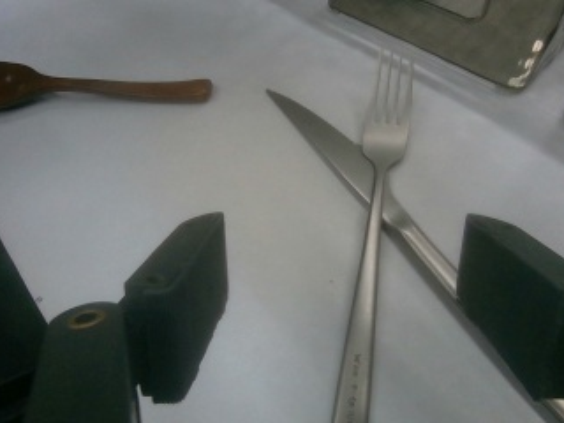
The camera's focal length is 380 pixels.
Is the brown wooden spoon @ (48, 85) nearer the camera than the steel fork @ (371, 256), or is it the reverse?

the steel fork

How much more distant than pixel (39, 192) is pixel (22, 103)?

4.2 centimetres

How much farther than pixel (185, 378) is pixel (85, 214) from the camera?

13.7 centimetres

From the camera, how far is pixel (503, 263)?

7.6 centimetres

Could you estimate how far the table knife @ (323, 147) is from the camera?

20.8 centimetres

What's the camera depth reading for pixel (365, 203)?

18.7 centimetres

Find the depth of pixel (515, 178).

18.2 centimetres

